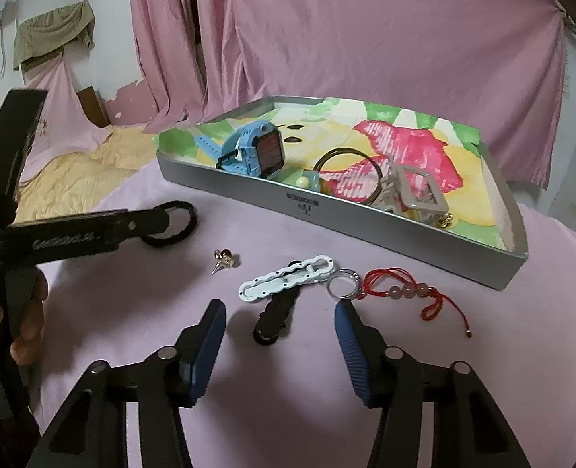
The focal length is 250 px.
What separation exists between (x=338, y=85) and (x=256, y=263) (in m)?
0.88

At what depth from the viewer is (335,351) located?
0.380 feet

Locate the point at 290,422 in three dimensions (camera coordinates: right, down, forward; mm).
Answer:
(2, 87, 90)

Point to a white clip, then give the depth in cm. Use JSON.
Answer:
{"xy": [287, 282], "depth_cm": 13.8}

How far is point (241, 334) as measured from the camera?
12.5cm

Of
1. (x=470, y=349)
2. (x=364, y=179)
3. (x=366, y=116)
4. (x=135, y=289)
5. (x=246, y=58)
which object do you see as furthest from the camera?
(x=246, y=58)

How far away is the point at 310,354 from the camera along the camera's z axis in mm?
115

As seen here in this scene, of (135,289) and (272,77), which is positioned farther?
(272,77)

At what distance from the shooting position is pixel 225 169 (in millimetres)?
237

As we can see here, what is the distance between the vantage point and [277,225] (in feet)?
0.60

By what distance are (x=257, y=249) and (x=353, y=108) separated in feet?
0.91

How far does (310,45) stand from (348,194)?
2.764 ft

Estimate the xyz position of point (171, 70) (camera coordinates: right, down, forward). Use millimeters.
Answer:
(-704, -1023, 1157)

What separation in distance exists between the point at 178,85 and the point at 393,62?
123.0 cm

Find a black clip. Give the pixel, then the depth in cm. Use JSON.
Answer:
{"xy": [276, 316], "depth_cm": 12.7}

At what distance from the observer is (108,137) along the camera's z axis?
5.066 feet

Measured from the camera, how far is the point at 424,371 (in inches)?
2.61

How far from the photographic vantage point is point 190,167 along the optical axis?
0.676 feet

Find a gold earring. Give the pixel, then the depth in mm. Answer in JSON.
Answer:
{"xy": [224, 260], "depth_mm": 157}

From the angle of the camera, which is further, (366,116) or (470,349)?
(366,116)

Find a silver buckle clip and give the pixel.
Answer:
(416, 192)

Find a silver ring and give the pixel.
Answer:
(342,285)

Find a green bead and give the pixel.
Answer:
[303, 182]
